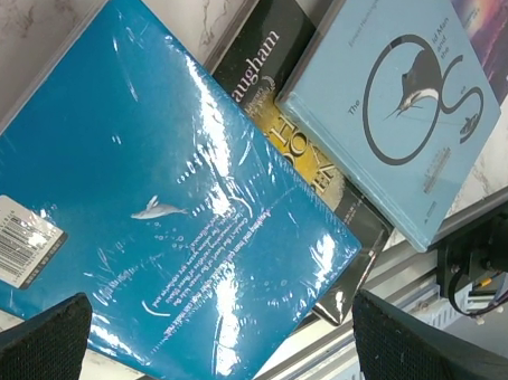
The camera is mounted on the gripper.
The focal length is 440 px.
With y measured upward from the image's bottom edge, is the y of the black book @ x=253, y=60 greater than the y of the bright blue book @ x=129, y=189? Yes.
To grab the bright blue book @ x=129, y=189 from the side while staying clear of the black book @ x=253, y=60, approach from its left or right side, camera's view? Left.
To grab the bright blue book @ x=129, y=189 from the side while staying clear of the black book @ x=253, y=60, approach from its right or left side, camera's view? Left.
